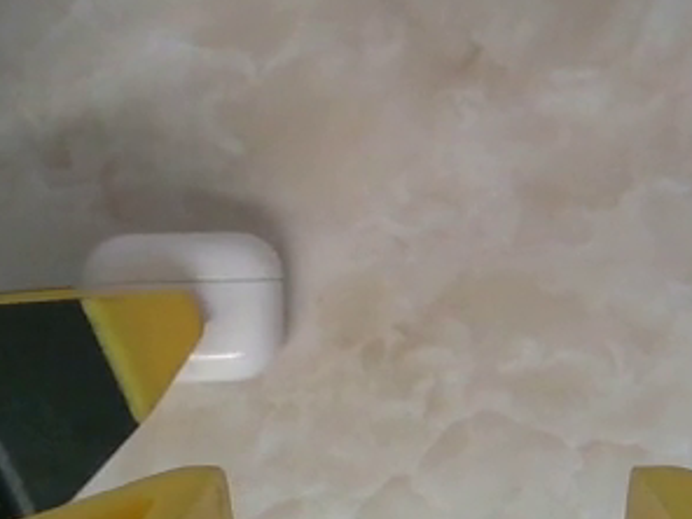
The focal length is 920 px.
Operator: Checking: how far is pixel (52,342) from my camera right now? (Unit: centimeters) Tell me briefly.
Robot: Maybe 23.6 cm.
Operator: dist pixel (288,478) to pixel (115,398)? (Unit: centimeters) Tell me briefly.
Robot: ~7.3 cm
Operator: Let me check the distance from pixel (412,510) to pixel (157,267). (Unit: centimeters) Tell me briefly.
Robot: About 10.7 cm apart.
